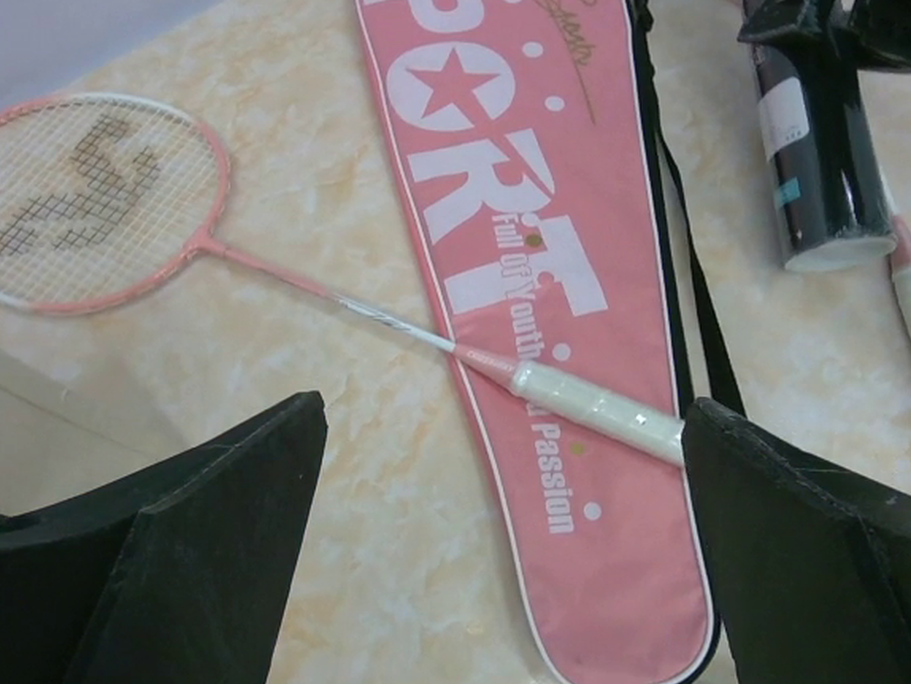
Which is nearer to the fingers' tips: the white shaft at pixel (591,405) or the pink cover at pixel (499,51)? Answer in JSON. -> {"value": "white shaft"}
